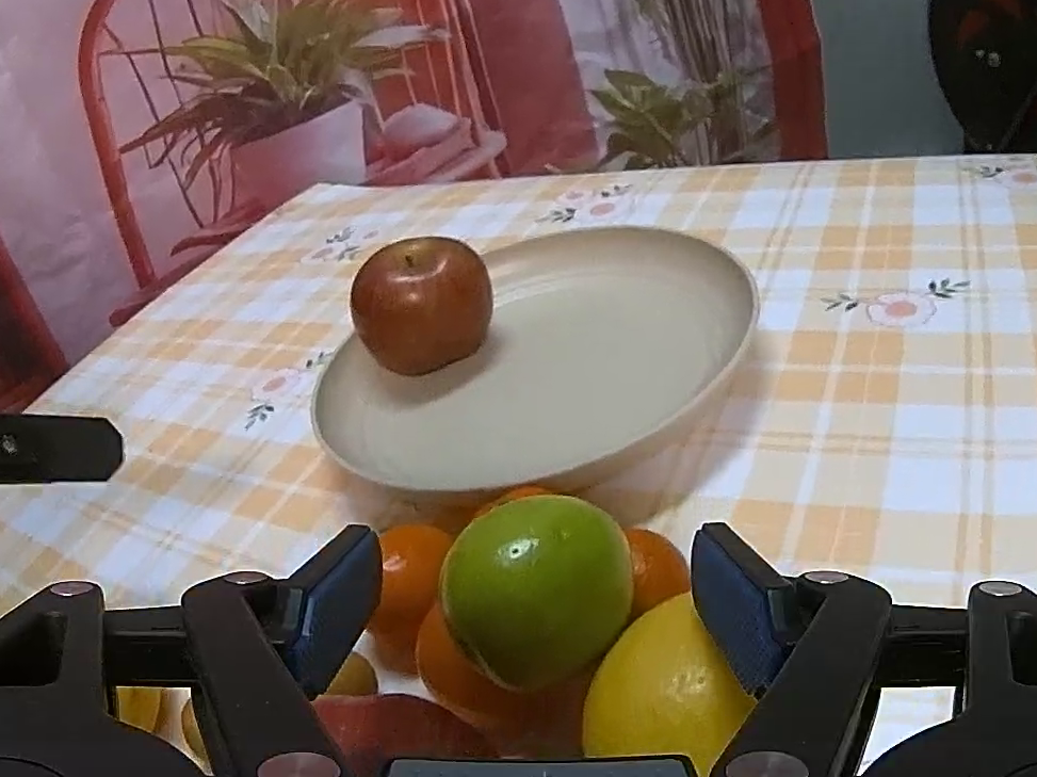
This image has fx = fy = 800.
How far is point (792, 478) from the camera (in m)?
0.262
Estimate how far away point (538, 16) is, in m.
0.837
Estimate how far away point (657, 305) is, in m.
0.369
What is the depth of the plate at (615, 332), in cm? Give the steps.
True span ≈ 18.8 cm
Edge pixels: (359, 477), (730, 255)
Span in pixels = √((730 - 359)² + (477 - 255)²) = 432 px
Depth = focal length · true span / span in pixels = 800 · 18.8 / 432 = 34.8 cm
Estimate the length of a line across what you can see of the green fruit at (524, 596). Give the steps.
True span ≈ 3.5 cm
Edge pixels: (454, 639), (624, 537)
Span in pixels = √((624 - 454)² + (639 - 537)²) = 198 px
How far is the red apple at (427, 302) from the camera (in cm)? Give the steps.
True span ≈ 6.5 cm
Edge pixels: (354, 324), (490, 285)
Span in pixels = √((490 - 354)² + (324 - 285)²) = 141 px
Depth = focal length · true span / span in pixels = 800 · 6.5 / 141 = 36.9 cm
